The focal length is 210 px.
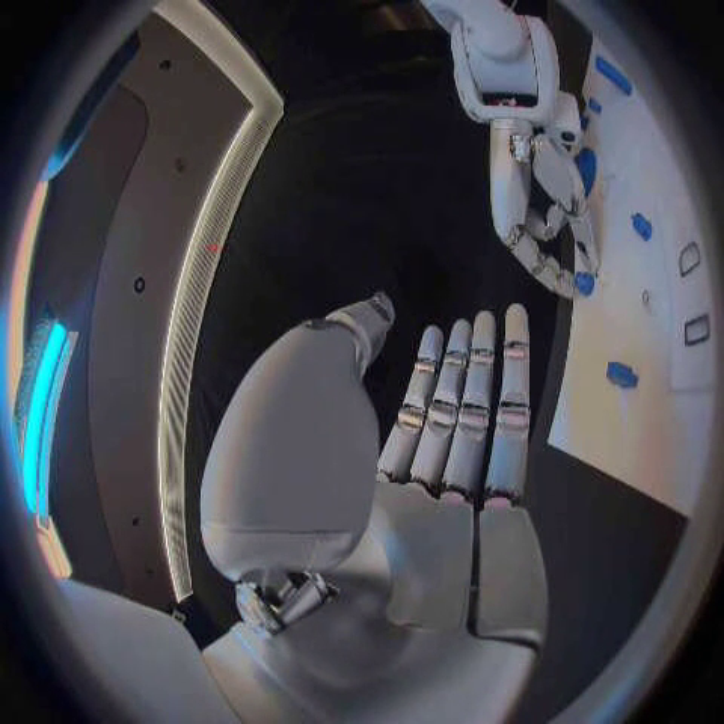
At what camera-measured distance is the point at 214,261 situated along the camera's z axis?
2.987 feet

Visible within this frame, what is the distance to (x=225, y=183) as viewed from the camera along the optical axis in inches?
33.87
